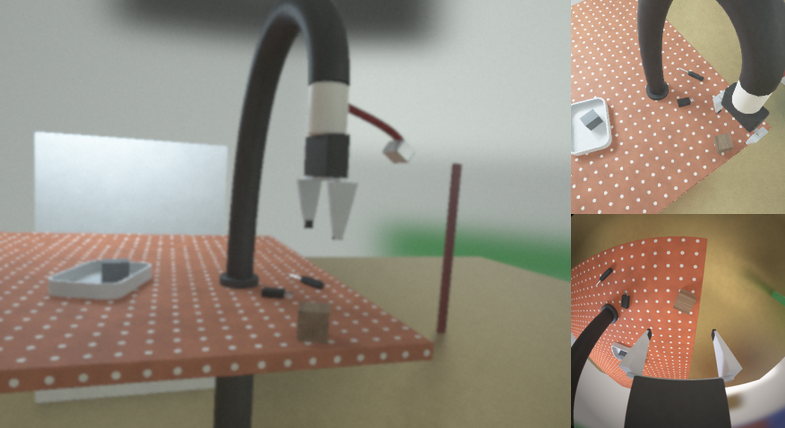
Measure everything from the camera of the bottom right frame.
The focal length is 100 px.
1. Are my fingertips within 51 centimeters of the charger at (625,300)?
yep
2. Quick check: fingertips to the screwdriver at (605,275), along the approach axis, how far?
14.8 centimeters
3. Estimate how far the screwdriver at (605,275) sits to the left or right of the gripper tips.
left by 26.3 centimeters
